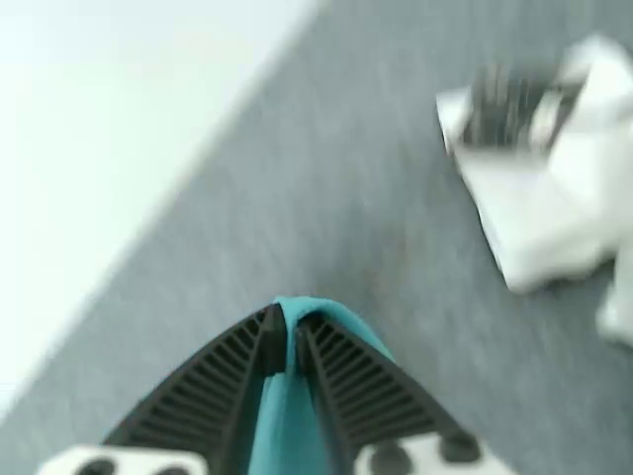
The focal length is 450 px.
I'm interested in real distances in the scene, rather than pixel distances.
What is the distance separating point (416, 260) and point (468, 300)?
0.053 metres

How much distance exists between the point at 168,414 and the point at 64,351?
432 mm

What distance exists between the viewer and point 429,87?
45.7 cm

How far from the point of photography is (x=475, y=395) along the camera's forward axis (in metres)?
0.324

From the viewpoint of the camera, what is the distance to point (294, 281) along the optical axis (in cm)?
40.7

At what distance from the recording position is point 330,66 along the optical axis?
0.511 metres

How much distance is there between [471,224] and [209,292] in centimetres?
24.9

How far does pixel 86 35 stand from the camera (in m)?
0.386

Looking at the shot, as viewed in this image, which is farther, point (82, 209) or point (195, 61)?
point (195, 61)

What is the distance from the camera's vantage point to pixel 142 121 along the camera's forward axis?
45.9 centimetres

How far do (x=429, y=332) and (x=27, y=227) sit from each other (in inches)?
14.45

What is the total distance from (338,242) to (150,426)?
0.331 meters

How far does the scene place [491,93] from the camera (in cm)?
39.4

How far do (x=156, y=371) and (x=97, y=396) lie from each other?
0.205 feet

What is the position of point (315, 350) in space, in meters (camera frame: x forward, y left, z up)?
(0.108, 0.000, -0.027)

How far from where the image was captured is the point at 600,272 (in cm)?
33.5

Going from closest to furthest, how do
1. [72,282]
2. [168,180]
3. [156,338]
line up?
[156,338] < [72,282] < [168,180]

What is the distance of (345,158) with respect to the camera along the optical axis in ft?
1.475

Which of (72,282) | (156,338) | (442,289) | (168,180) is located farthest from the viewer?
(168,180)

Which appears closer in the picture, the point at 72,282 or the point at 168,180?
the point at 72,282

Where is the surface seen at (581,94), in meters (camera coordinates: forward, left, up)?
(0.367, -0.218, 0.118)

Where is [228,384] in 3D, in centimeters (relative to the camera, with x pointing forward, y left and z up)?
(9.7, 1.9, -3.2)

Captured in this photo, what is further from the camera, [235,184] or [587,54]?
[235,184]
